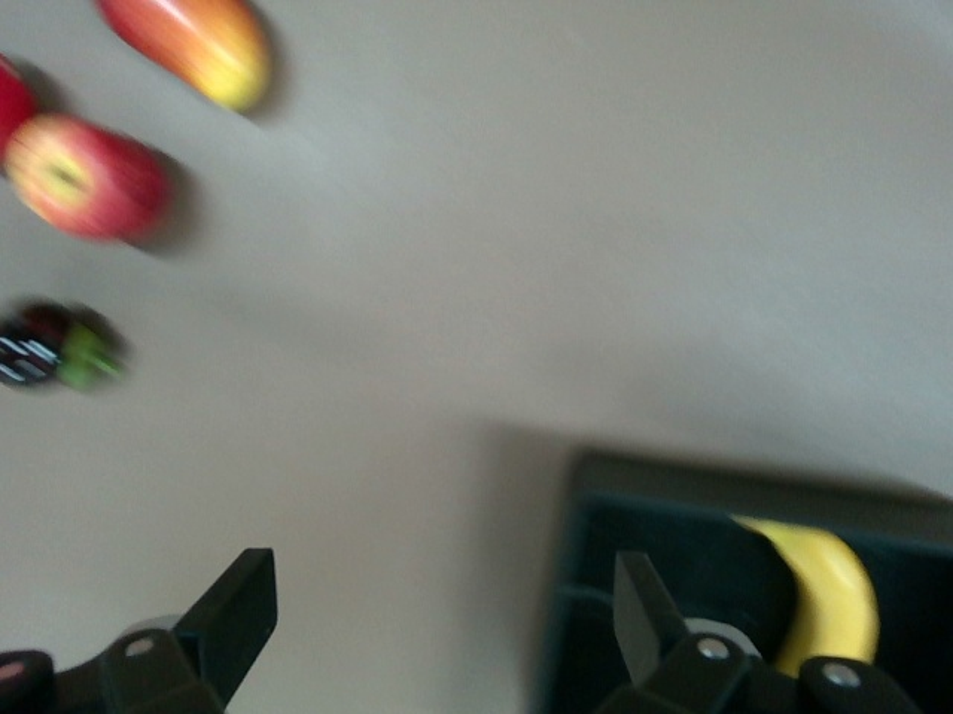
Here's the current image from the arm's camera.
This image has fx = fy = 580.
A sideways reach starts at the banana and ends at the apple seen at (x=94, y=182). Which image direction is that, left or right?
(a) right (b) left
b
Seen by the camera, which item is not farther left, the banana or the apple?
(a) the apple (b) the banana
b
